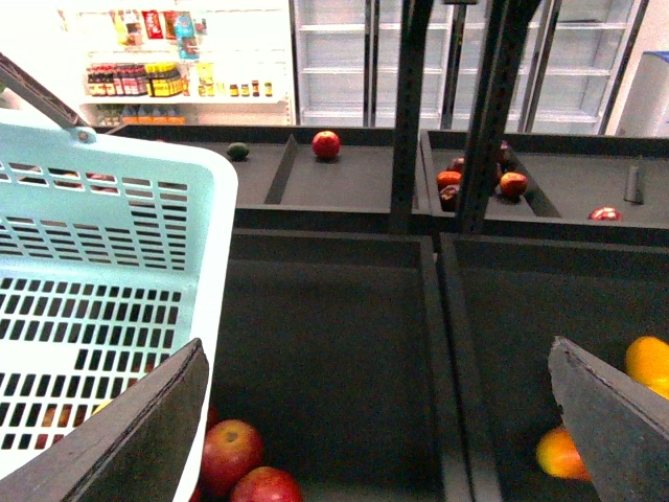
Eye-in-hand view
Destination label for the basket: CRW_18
remaining end effector advance to the turquoise basket at (116, 200), in mm? Just the number.

279

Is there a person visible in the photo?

No, there is not.

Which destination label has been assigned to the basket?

CRW_18

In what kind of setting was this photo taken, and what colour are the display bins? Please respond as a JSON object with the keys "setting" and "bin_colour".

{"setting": "shop or grocery store", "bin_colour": "black"}

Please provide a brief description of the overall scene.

The scene shows a store-like area with dark, mostly empty display bins holding a few scattered red and orange fruits or similar items. A pale, slotted basket is at the left, and two dark gripper fingers extend in from the lower edges. In the background, there are white shelves, some of which hold small bottles and jars.

